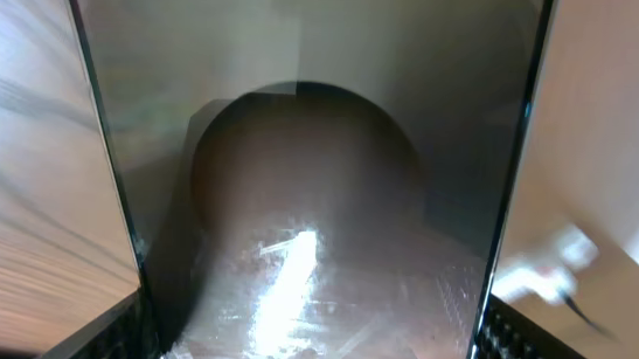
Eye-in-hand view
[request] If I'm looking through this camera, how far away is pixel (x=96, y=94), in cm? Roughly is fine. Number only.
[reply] 16
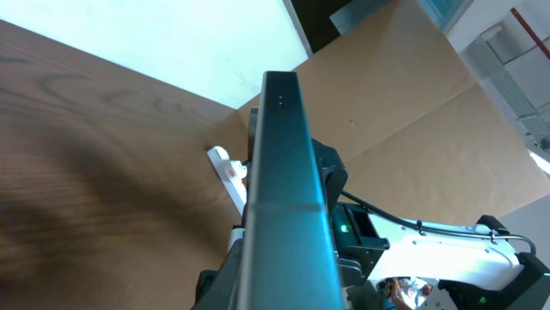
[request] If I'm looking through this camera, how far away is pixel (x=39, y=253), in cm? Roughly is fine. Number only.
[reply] 28
